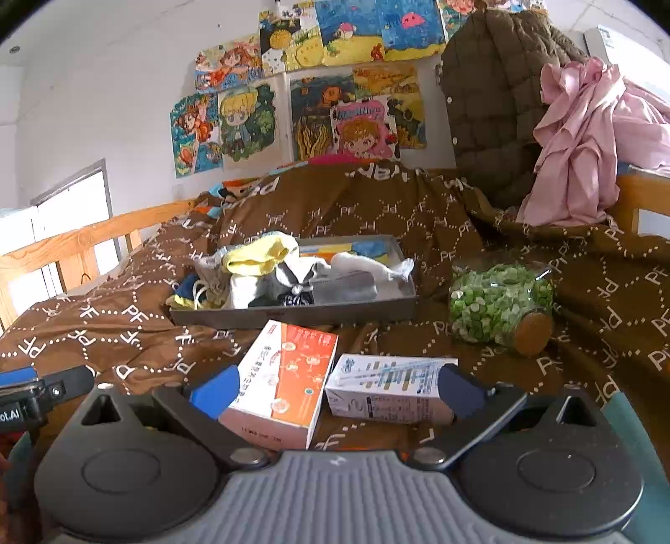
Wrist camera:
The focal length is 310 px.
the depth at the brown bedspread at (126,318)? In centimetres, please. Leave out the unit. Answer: 36.1
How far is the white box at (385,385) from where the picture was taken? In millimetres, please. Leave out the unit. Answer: 255
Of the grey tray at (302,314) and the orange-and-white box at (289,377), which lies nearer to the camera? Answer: orange-and-white box
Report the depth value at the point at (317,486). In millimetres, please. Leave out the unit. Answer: 48
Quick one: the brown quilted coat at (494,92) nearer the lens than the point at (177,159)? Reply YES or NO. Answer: YES
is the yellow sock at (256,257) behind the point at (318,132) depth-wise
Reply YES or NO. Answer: NO
